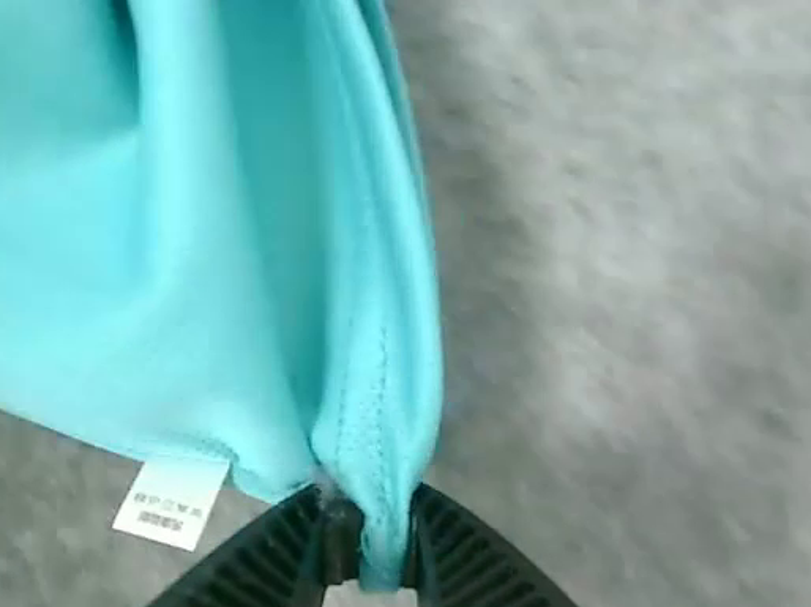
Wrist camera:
the white tag grasp width: 1.8 centimetres.
camera-to-white tag distance: 15.5 centimetres.
